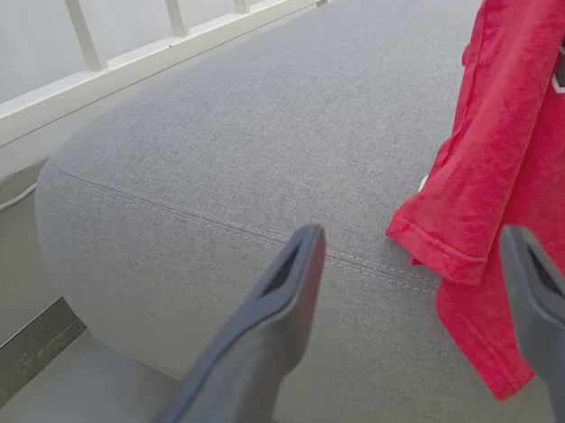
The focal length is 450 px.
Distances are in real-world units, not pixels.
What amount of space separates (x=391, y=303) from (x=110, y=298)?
0.27 metres

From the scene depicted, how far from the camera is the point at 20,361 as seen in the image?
62.8 centimetres

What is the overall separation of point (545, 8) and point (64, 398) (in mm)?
671

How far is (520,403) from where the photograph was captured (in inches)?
10.70

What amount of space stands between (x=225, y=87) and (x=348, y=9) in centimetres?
29.7

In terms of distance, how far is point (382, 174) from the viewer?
0.35m

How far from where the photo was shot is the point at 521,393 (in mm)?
268

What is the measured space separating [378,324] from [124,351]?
1.032ft

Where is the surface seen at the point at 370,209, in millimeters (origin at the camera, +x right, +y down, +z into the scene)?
(66, -2, 327)

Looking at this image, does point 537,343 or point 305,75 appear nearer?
point 537,343

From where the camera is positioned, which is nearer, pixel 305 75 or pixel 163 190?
pixel 163 190

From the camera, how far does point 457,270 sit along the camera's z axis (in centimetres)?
23.0

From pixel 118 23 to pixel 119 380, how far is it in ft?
2.28

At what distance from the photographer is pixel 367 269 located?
307mm

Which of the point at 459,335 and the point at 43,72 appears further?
the point at 43,72

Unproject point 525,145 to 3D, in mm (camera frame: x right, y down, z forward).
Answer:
(122, -34, 202)

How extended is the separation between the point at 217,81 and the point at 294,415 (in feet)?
1.12

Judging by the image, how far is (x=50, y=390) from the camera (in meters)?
0.63

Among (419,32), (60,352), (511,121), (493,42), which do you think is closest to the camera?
(511,121)

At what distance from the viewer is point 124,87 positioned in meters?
0.81

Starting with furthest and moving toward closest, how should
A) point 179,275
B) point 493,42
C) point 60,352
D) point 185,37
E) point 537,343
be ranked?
point 185,37, point 60,352, point 179,275, point 493,42, point 537,343

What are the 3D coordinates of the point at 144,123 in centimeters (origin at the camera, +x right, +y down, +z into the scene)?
(-12.3, -8.2, 44.6)

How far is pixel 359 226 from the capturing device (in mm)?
321
